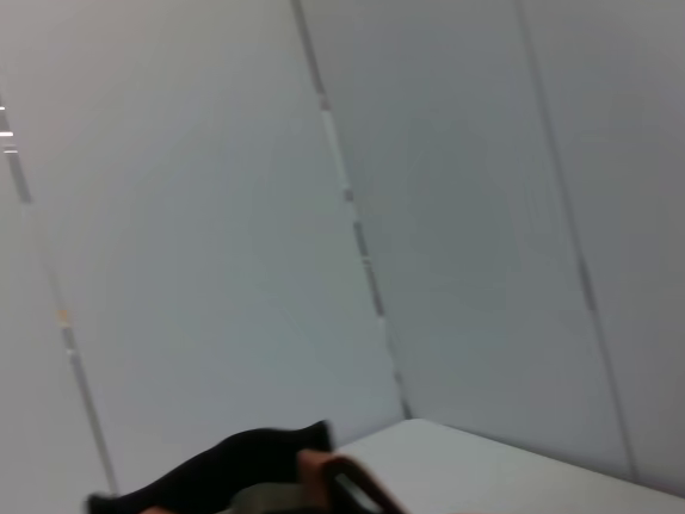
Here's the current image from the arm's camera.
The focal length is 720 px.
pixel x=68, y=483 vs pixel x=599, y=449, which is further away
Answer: Pixel x=68, y=483.
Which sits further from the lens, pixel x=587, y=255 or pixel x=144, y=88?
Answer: Pixel x=144, y=88.
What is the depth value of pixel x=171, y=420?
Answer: About 90cm.
